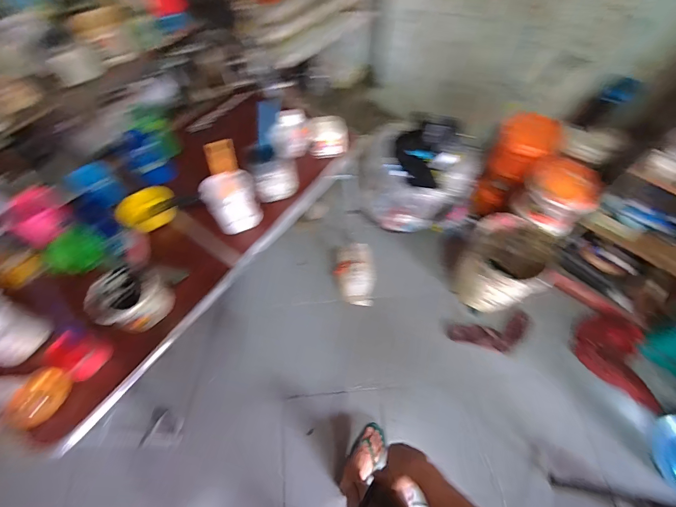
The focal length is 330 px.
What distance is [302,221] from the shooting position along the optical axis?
1.622 metres

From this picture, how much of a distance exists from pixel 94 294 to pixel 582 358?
183.0 centimetres

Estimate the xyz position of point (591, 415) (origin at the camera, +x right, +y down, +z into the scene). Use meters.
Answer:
(1.068, 0.681, 1.400)

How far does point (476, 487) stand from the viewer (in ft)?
4.062

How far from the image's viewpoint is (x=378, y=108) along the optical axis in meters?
1.914

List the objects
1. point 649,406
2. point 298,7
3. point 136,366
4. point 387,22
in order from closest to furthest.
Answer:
point 136,366 < point 298,7 < point 649,406 < point 387,22

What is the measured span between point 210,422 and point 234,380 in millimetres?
183

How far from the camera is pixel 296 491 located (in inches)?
50.48

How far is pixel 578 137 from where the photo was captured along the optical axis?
1.263 m

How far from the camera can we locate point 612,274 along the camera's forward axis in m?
1.405

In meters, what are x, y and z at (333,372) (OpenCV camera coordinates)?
(-0.019, 0.528, 1.475)

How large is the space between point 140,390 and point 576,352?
186.7cm

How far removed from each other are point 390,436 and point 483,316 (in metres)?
0.697

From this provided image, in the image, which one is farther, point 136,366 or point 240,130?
point 240,130

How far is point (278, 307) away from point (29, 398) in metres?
0.958

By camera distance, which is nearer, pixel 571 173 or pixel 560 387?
pixel 571 173

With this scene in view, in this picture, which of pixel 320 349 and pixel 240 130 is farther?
pixel 320 349

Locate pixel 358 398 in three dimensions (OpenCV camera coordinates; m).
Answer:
(0.087, 0.612, 1.404)

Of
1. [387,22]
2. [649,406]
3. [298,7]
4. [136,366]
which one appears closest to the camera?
[136,366]

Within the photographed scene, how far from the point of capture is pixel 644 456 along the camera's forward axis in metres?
1.307

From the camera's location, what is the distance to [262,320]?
1.567 metres

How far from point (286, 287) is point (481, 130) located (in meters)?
1.183

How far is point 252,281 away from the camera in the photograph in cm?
157.9
